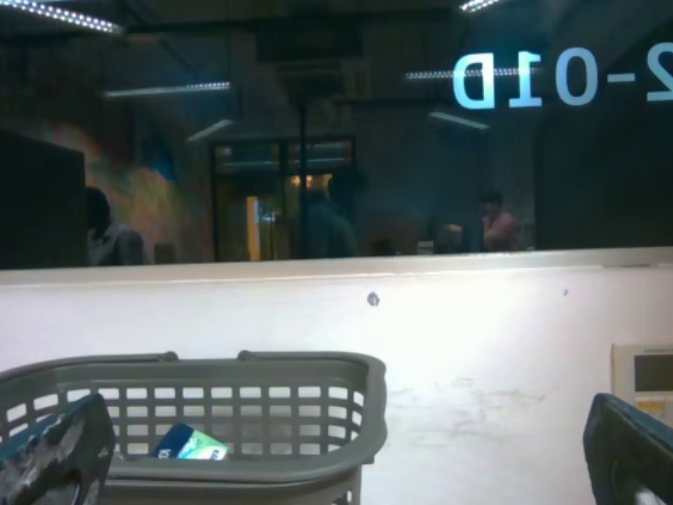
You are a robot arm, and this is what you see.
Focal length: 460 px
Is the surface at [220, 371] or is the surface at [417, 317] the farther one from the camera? the surface at [417, 317]
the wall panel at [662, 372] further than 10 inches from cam yes
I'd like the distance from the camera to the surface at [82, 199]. approximately 31.5 inches
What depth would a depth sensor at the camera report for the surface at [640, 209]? approximately 27.2 inches
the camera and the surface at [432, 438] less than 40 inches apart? yes
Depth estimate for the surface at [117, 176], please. approximately 31.4 inches
